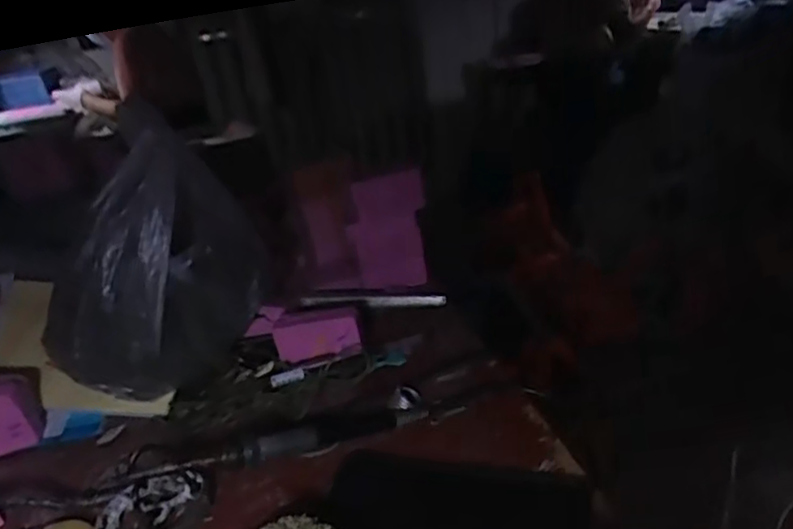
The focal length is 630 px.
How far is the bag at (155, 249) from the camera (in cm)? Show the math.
Opposite edges: (174, 131), (81, 385)
True size ≈ 22.0 cm
Apparent size = √((174 − 81)² + (385 − 131)²) = 270 px
Depth = focal length × true size ÷ apparent size = 630 × 22.0 ÷ 270 = 51.3 cm
